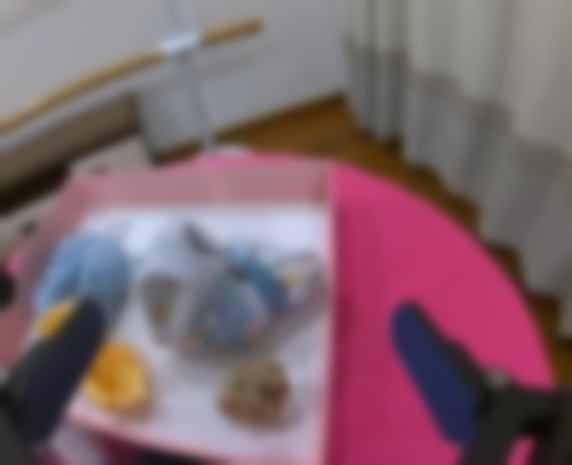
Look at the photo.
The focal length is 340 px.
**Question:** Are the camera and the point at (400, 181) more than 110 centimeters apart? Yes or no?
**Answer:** Yes.

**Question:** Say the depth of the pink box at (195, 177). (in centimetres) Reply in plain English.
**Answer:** 32.5 centimeters from the camera.

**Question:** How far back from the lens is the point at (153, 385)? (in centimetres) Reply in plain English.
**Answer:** It's 22.6 centimeters away.

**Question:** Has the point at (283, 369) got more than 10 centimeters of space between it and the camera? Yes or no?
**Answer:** Yes.

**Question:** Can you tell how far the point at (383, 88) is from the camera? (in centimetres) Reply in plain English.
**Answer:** I'd say 131.2 centimeters.

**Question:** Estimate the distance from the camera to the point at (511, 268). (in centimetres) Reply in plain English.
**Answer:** That's 104.0 centimeters.

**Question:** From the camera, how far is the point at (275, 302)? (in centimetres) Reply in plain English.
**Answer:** Looks like 23.5 centimeters.

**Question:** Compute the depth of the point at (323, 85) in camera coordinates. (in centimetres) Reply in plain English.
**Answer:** I'd estimate 178.0 centimeters.

